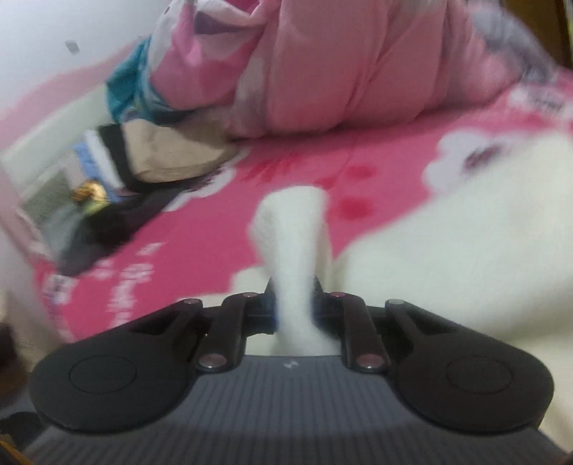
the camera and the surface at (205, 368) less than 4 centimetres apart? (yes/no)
no

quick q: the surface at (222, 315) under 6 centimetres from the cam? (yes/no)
no

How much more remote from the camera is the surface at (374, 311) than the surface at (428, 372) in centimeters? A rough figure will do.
about 4 centimetres

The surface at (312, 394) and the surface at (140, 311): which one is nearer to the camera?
the surface at (312, 394)

